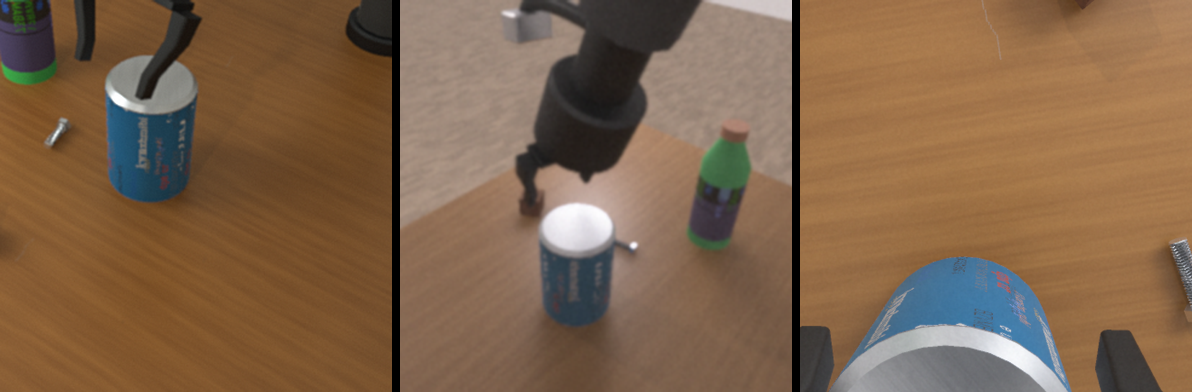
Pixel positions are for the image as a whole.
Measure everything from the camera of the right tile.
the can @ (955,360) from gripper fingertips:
2 cm
